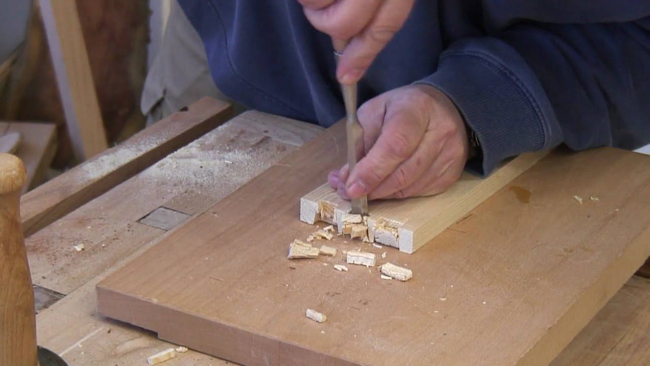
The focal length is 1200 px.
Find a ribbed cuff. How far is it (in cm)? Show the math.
Location: (495, 99)
Endpoints: (455, 45), (529, 150)
Apparent size = √((529 - 455)² + (150 - 45)²) = 128 px
Real size ≈ 10.1 cm
Distance from the camera = focal length · real size / apparent size = 1200 · 10.1 / 128 = 94.7 cm
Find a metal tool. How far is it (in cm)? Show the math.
Location: (353, 136)
Endpoints: (338, 51), (361, 213)
Apparent size = √((361 - 338)² + (213 - 51)²) = 164 px
Real size ≈ 12.2 cm
Distance from the camera = focal length · real size / apparent size = 1200 · 12.2 / 164 = 89.3 cm
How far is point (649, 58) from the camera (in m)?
1.017
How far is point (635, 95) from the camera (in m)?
1.029
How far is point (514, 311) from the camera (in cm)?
78.2
